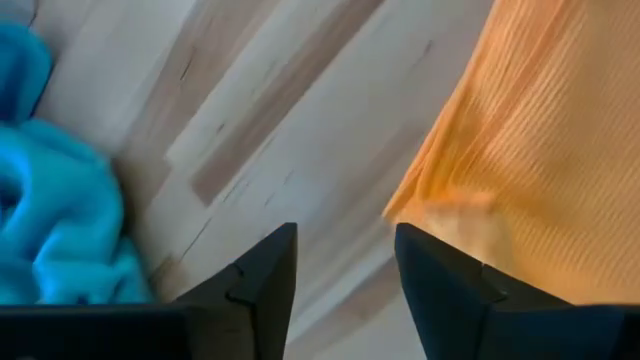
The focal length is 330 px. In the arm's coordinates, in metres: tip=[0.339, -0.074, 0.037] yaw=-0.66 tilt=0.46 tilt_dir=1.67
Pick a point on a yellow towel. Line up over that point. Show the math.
Yellow towel: pixel (518, 189)
Spot straight below the gripper: (376, 221)
Error right in the picture ≈ 0.059 m
Error up in the picture ≈ 0.015 m
Picture right, in the arm's axes = (cos(yaw), sin(yaw)) = (cos(-0.66), sin(-0.66)) = (0.790, -0.613)
Picture up, in the arm's axes = (-sin(yaw), cos(yaw)) = (0.613, 0.790)
Move = error right * picture right + error up * picture up = 0.059 * (0.790, -0.613) + 0.015 * (0.613, 0.790) = (0.056, -0.024) m
Goal = tip + move = (0.339, -0.074) + (0.056, -0.024) = (0.395, -0.098) m
Length of the move = sqrt(0.056^2 + (-0.024)^2) = 0.061 m
Lined up before the move (within 0.02 m)? 0.061 >= 0.02, so no
